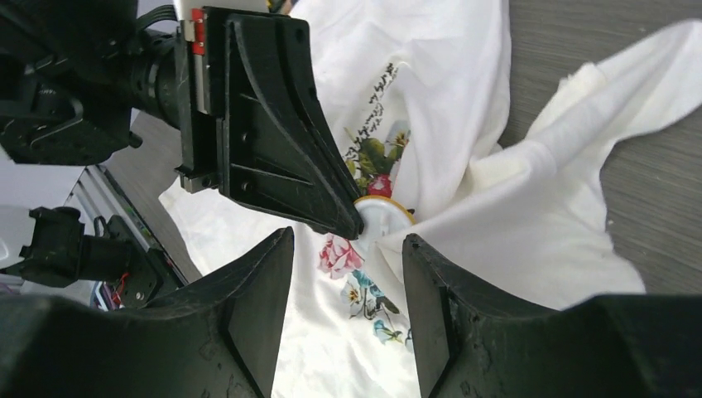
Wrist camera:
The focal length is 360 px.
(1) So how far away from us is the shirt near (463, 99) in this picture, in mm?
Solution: Estimated at 287 millimeters.
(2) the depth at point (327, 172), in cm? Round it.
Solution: Somewhere near 19 centimeters.
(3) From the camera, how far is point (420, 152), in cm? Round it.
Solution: 24 centimeters from the camera.
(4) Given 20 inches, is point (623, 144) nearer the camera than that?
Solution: yes
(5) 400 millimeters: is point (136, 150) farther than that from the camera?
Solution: yes
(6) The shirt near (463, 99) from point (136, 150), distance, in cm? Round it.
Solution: Just about 60 centimeters.
